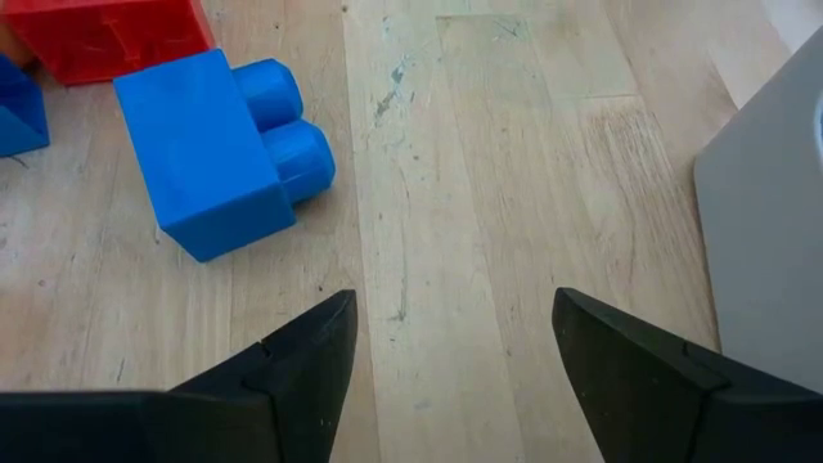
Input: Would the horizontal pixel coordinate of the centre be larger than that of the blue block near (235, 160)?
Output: Yes.
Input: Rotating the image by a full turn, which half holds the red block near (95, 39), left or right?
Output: Left.
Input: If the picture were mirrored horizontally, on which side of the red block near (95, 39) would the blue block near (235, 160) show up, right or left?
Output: Left.
